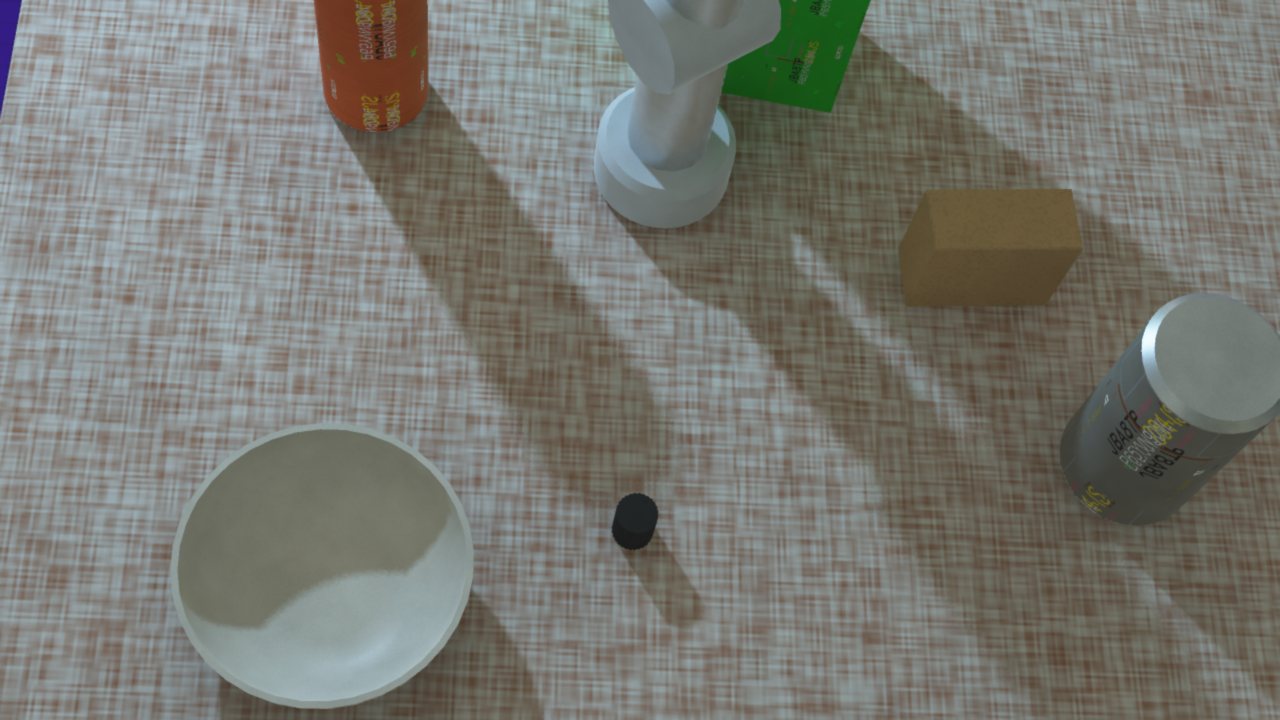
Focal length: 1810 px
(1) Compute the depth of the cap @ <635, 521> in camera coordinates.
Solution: 81.6 cm.
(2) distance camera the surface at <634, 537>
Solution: 81.9 cm.
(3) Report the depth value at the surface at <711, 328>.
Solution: 88.7 cm.
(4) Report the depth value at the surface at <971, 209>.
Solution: 86.0 cm.
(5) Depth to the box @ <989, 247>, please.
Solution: 85.2 cm.
